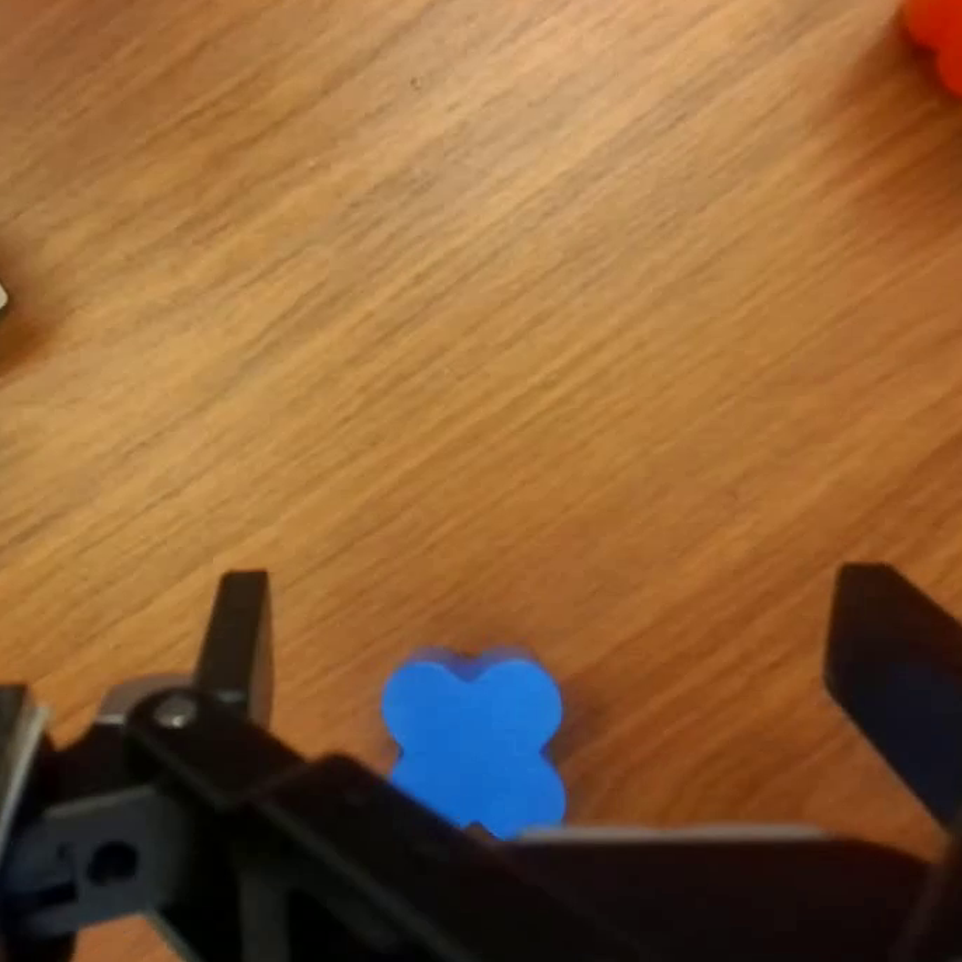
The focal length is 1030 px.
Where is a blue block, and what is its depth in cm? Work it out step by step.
Position in the image: (473, 708)
Opposite edges: (401, 746), (547, 742)
Size in the image = sqrt((547 - 401)^2 + (746 - 742)^2) = 146 px
Real size: about 3.0 cm
Depth = focal length * real size / size in the image = 1030 * 3.0 / 146 = 21.2 cm
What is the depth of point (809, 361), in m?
0.239
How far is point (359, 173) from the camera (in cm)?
25.3
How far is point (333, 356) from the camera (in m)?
0.252
